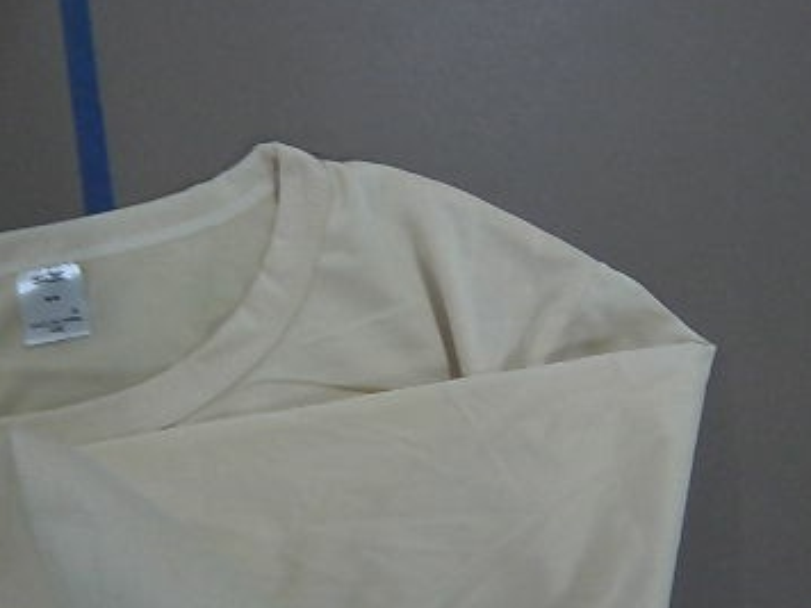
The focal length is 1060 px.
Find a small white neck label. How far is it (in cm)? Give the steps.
Location: (48, 294)
Edges: (47, 267), (58, 339)
Apparent size = √((58 − 47)² + (339 − 267)²) = 73 px
Actual size ≈ 2.5 cm
Depth = focal length × actual size ÷ apparent size = 1060 × 2.5 ÷ 73 = 36.3 cm
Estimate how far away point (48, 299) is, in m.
0.363
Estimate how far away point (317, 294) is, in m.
0.380
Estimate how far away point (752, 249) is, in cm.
41.4
